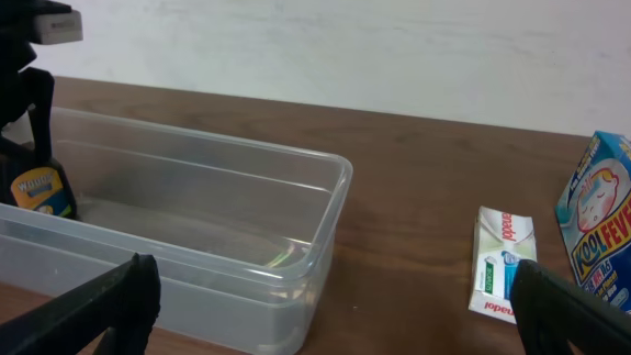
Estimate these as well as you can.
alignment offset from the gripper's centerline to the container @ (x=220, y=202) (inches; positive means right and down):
(-4.5, 4.6)
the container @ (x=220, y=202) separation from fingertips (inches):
11.0
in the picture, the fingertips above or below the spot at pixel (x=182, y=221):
below
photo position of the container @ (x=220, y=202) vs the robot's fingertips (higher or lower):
higher
